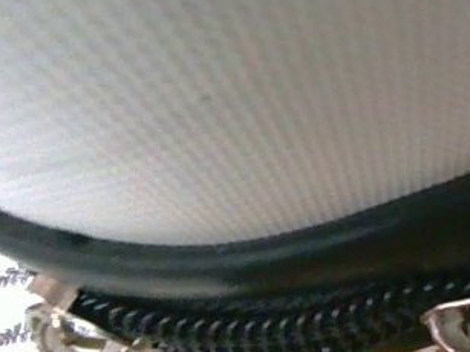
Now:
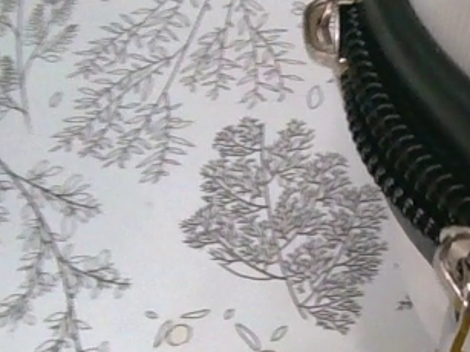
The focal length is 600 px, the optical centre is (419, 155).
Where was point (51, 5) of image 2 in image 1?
out of view
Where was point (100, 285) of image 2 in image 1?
out of view
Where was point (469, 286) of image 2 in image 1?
moved
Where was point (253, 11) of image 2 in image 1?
out of view
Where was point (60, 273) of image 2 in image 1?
out of view
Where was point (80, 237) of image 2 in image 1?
out of view
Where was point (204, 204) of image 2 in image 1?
out of view
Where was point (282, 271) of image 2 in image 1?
out of view
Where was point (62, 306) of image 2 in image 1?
out of view
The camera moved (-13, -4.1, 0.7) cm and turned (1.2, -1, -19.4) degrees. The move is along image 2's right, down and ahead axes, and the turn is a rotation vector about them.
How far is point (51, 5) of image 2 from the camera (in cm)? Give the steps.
In image 1: out of view, so can't triangulate
Depth by eye ≈ 21.2 cm
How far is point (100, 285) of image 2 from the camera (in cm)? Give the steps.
In image 1: out of view, so can't triangulate
Depth by eye ≈ 16.6 cm
